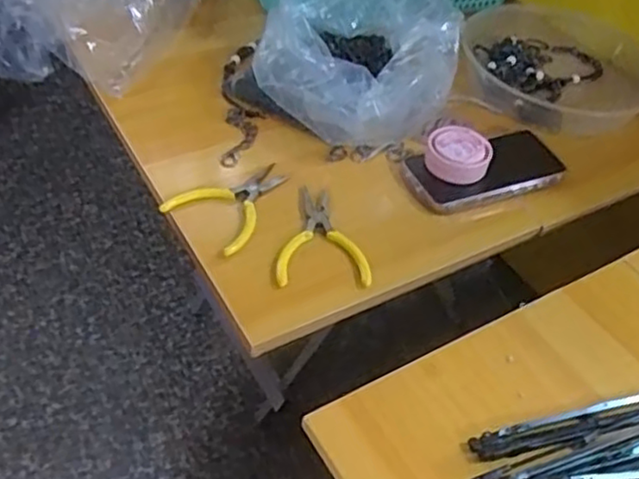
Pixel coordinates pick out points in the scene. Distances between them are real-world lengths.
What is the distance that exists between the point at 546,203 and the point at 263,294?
284mm

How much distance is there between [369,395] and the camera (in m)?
0.44

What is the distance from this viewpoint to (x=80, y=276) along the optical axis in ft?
3.74

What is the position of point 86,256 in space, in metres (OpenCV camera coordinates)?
(-0.396, 0.029, 1.172)

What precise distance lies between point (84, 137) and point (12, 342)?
0.52m

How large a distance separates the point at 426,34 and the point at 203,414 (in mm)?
626

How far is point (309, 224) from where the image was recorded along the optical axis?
1.922 feet

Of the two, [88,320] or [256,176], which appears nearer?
[256,176]

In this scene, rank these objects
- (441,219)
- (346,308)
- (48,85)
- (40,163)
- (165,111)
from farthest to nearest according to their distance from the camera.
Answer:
(48,85), (40,163), (165,111), (441,219), (346,308)

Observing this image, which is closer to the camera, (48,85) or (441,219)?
(441,219)

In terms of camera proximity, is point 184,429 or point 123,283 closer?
point 184,429

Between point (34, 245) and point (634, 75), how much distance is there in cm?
95.8

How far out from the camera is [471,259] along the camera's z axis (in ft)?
1.93

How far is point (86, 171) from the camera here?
130.4cm

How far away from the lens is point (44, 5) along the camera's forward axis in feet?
2.46

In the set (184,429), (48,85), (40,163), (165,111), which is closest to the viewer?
(165,111)

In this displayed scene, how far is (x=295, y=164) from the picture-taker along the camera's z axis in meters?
0.64

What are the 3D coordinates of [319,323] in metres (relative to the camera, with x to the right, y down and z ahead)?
(0.000, 0.064, 0.523)

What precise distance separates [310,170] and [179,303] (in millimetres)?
552

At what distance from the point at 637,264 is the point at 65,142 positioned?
1.13 meters

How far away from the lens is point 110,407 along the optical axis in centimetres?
98.9

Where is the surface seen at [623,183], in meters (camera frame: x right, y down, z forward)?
(0.298, -0.054, 0.660)

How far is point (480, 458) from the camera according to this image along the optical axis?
0.41 meters
